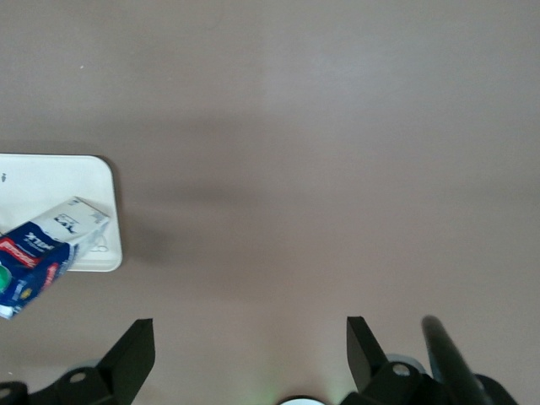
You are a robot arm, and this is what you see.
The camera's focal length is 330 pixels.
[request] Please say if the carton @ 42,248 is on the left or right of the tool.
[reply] My answer: left.
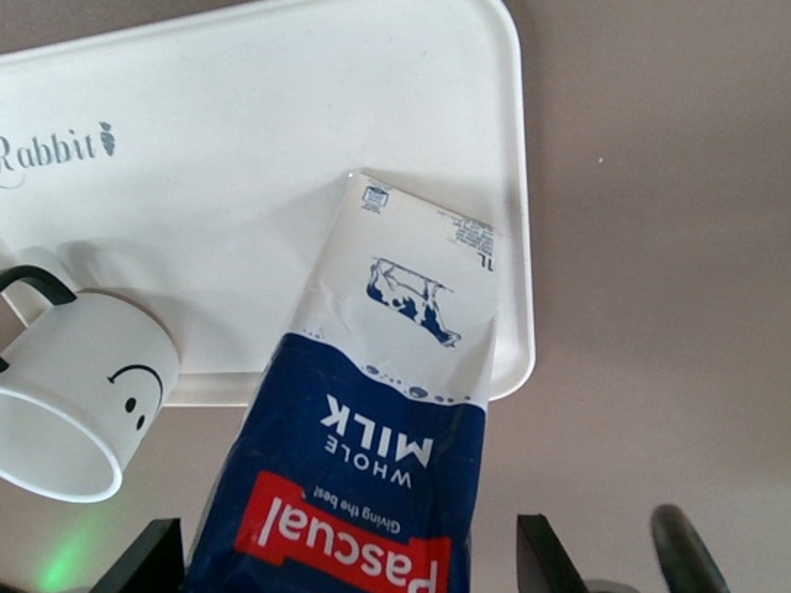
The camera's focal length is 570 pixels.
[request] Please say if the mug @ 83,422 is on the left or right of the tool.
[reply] My answer: left.
